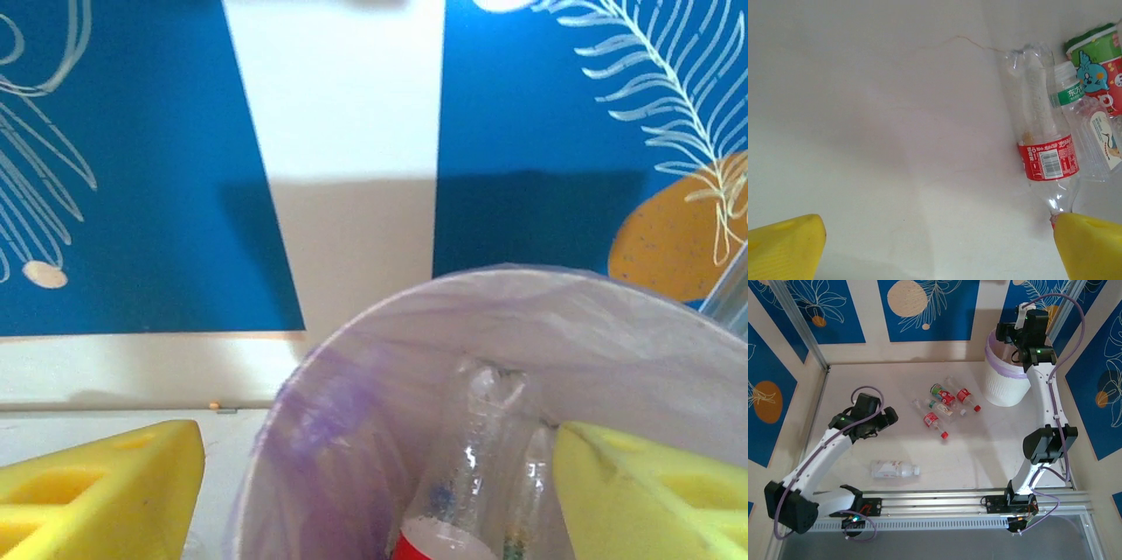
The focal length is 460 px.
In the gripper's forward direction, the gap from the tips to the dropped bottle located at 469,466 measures 0.149 m.
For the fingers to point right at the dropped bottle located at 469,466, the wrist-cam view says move down.
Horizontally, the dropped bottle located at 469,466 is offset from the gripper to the right.
